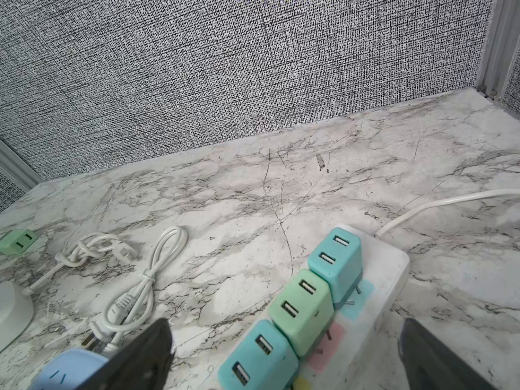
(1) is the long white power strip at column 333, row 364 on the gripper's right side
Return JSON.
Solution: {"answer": true}
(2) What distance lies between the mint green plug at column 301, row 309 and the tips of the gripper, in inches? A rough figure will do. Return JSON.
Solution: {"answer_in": 2}
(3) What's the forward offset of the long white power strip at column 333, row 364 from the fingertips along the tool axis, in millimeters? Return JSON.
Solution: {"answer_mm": 37}
